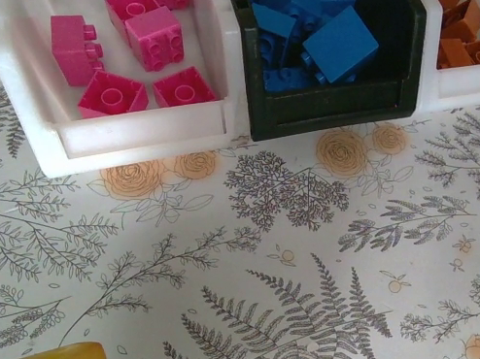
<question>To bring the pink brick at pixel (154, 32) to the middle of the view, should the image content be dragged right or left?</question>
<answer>right</answer>
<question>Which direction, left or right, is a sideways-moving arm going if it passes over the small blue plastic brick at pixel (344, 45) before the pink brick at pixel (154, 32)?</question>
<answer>left</answer>
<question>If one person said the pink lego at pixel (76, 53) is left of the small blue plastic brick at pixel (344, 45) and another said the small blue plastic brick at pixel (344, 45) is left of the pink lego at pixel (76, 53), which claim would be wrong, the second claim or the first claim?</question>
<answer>the second claim</answer>
